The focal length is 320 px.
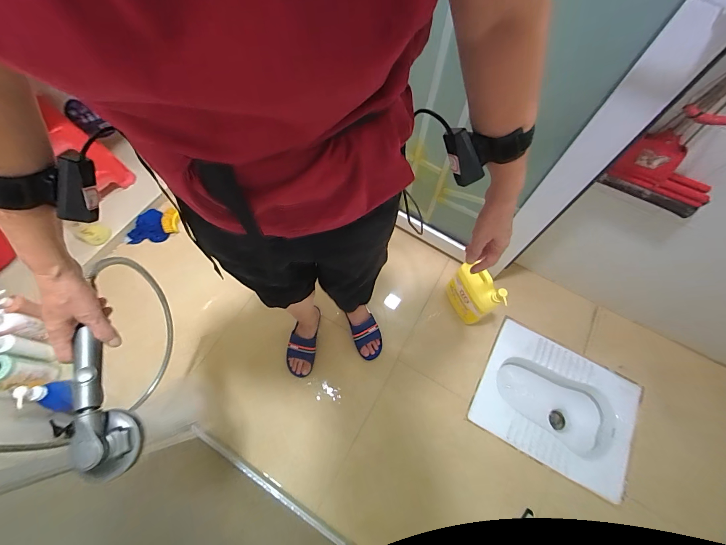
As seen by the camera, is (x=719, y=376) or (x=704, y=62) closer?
(x=704, y=62)

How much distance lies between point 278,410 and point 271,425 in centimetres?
4.7

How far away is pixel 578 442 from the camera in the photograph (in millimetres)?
1123

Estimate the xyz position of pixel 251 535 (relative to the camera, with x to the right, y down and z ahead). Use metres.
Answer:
(-0.286, 0.675, 0.824)

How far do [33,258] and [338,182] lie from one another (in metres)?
0.367

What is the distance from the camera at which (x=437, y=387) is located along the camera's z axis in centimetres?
108.8

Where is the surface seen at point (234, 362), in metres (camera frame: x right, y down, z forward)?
(-0.455, 0.318, 1.132)

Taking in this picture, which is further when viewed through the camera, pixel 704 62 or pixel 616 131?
pixel 616 131

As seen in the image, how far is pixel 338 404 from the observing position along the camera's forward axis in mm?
1075

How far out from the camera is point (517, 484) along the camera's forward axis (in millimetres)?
945

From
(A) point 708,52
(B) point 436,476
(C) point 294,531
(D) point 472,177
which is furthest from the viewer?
(B) point 436,476

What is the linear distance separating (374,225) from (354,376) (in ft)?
2.335

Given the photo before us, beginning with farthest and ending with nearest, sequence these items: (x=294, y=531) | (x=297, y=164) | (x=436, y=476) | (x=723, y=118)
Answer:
(x=436, y=476) → (x=294, y=531) → (x=723, y=118) → (x=297, y=164)

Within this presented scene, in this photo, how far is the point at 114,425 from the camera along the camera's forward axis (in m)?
0.425

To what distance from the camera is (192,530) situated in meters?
0.765

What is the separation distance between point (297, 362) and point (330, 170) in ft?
2.897

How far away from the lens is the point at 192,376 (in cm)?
109.4

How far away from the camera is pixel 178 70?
180mm

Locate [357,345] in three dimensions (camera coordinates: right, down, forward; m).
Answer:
(-0.020, 0.260, 1.136)

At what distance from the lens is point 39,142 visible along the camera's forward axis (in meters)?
0.329

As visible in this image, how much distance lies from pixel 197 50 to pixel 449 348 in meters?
1.116

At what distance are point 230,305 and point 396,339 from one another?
0.639m

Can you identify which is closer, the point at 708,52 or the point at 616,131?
the point at 708,52
